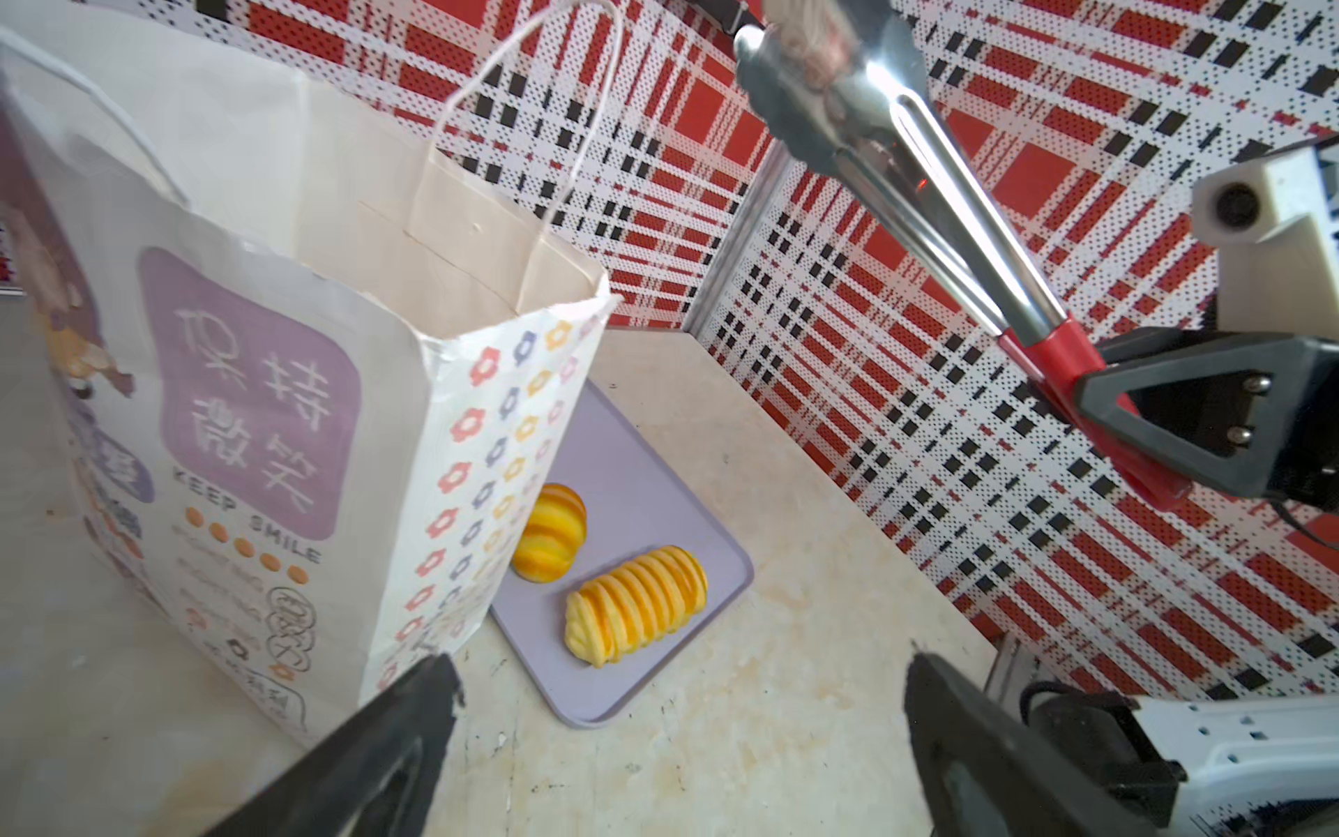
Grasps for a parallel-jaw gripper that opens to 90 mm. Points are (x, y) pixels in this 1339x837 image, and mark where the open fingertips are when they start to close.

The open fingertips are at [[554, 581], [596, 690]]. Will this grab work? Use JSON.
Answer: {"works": false, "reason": "off_balance"}

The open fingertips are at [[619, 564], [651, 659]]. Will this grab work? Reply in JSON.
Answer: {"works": true}

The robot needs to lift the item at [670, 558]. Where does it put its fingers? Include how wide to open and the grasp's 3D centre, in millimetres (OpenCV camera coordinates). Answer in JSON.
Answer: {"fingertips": [[612, 565], [663, 658]], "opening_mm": 88, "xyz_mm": [-38, 159, 407]}

